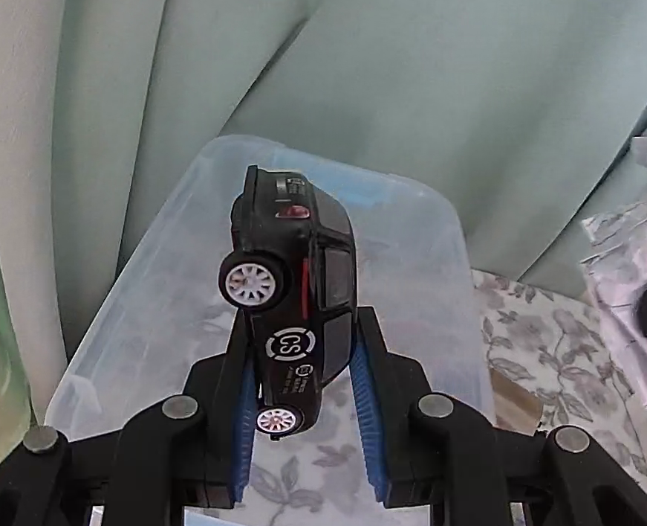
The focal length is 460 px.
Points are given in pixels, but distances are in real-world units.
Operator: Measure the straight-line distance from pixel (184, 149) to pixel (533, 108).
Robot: ~13.3 in
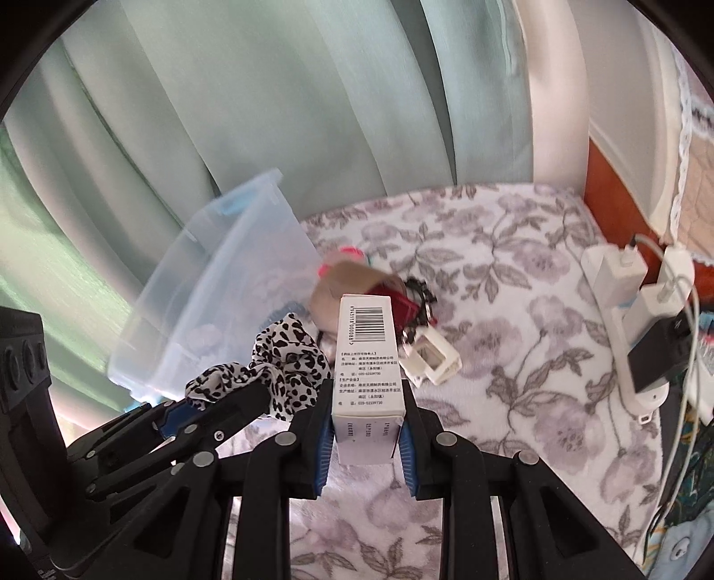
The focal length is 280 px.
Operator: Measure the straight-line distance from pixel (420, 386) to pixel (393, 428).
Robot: ~6.7 in
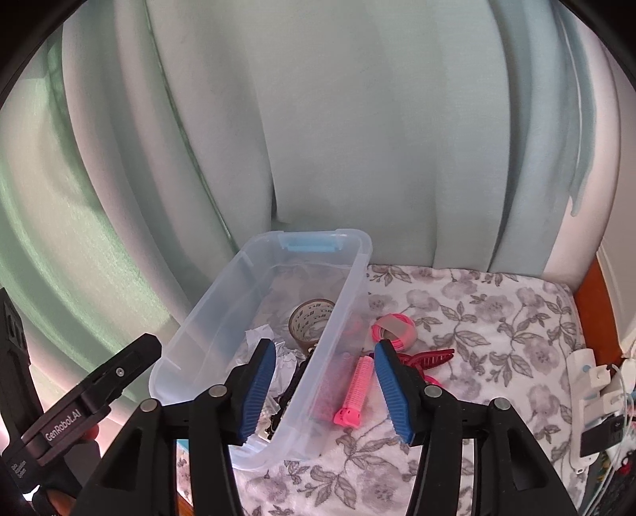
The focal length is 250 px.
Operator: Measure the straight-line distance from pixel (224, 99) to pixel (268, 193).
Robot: ~7.2 in
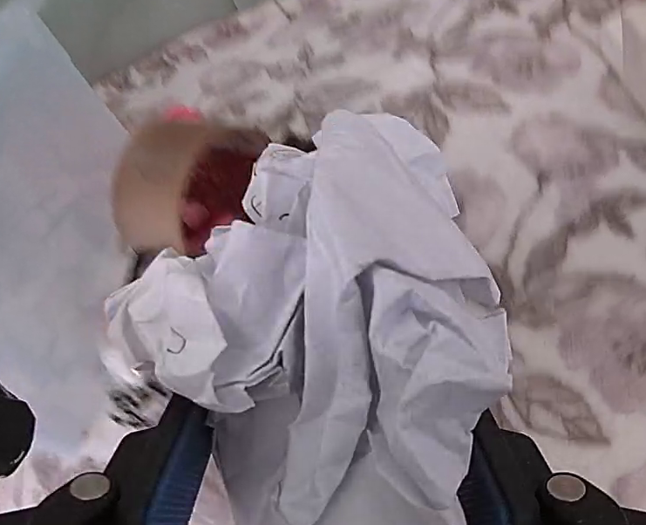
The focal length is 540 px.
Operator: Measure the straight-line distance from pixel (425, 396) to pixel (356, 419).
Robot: ~0.5 in
